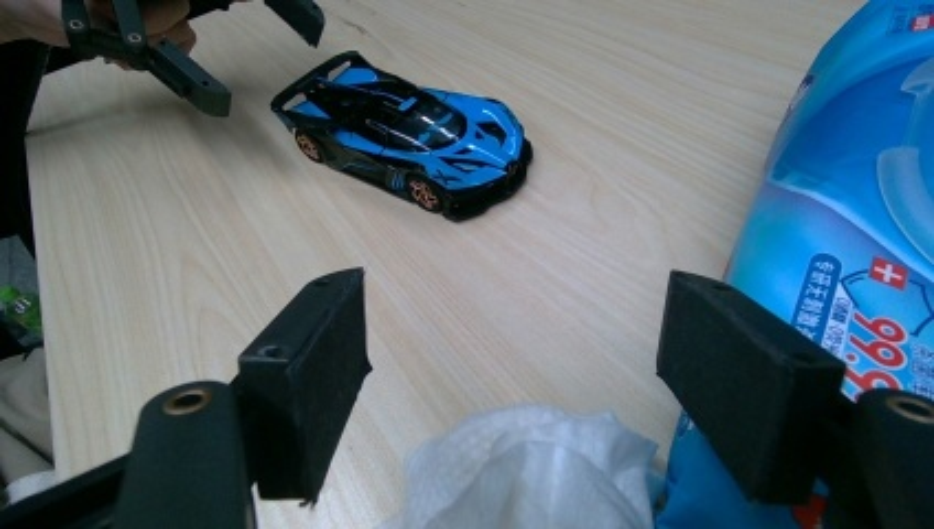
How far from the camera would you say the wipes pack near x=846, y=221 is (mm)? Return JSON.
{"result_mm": 117}
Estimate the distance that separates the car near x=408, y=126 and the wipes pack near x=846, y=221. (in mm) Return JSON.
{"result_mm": 188}
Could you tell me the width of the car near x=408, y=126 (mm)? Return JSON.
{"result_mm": 60}
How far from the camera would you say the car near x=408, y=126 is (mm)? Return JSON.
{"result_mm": 245}
